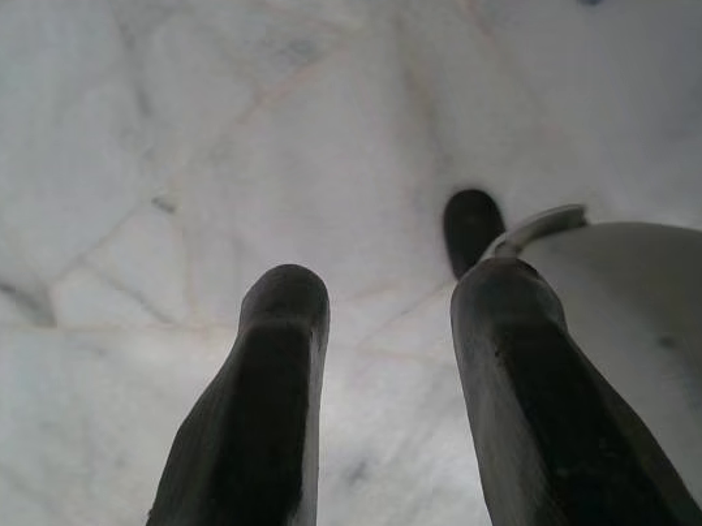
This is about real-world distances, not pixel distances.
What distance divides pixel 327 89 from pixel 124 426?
512mm

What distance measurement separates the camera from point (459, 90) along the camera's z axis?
585 millimetres

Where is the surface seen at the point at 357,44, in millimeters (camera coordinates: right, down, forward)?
(8, -247, 595)

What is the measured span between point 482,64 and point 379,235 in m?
0.221

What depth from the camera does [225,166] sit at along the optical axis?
63.3 centimetres

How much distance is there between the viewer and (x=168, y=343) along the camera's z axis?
673 millimetres

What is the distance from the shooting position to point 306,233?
0.628 metres

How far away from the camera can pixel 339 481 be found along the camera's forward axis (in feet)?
2.166

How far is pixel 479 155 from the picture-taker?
0.590m

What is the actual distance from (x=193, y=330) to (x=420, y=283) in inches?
11.50

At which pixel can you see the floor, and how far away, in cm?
(129, 152), 64.9 cm

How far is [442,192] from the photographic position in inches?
23.64

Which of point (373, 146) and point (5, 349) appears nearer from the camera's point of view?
point (373, 146)

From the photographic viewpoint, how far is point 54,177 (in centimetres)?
66.9

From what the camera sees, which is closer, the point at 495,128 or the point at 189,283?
the point at 495,128

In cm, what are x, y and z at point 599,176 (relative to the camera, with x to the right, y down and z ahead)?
(27.5, -9.6, 57.6)

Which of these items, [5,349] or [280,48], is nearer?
[280,48]

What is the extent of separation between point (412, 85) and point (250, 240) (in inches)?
10.31
